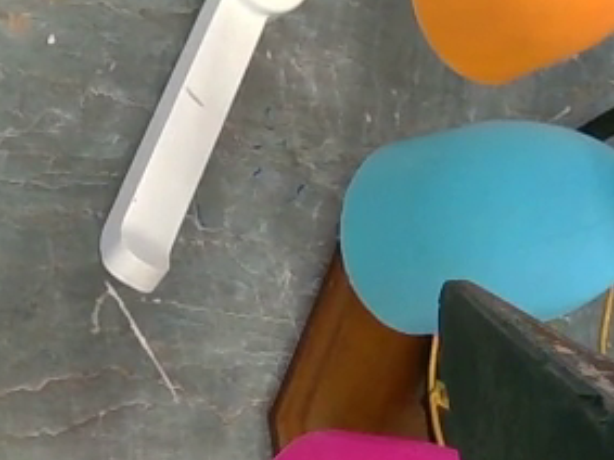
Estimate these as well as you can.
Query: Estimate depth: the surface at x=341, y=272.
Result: 468 millimeters
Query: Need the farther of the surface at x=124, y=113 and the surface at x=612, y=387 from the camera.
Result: the surface at x=124, y=113
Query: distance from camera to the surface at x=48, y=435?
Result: 381 millimeters
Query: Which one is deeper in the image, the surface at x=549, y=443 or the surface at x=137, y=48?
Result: the surface at x=137, y=48
